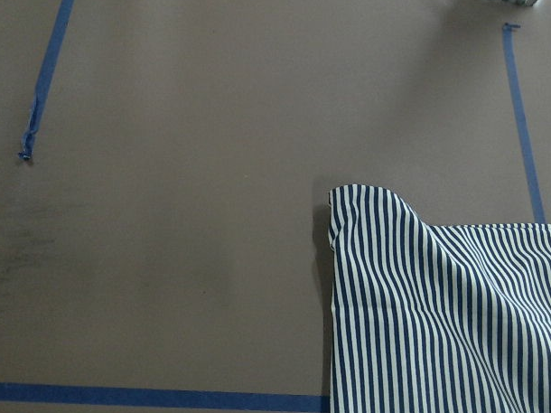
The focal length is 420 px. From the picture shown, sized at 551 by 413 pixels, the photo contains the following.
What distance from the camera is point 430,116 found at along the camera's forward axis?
0.361 m

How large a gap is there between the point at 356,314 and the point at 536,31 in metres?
0.348

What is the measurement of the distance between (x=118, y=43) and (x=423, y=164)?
266 millimetres

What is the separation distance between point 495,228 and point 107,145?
0.996 feet

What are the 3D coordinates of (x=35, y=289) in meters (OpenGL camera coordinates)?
(-0.153, -0.053, -0.268)

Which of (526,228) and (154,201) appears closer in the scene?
(154,201)

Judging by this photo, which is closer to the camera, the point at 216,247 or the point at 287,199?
the point at 216,247

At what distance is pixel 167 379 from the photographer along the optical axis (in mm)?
261

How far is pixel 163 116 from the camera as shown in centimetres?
32.5

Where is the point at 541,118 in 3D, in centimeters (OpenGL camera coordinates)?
(24.1, 7.9, -37.7)

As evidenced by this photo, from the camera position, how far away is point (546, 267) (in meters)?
0.322

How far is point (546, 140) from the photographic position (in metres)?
0.370

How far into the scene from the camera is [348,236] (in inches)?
11.90

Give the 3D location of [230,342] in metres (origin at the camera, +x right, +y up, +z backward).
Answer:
(-0.029, -0.088, -0.274)

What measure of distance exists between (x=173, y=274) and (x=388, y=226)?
0.513 feet

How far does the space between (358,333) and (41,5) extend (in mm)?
356

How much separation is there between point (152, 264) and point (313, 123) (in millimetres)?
167

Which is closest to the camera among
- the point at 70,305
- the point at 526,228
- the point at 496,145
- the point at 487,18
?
the point at 70,305

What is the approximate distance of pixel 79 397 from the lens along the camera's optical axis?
25.1cm

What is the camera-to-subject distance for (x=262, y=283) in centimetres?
29.1

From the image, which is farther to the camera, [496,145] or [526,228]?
[496,145]

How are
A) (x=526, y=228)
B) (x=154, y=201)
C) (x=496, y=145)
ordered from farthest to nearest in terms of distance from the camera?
(x=496, y=145)
(x=526, y=228)
(x=154, y=201)

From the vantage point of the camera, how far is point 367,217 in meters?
0.307
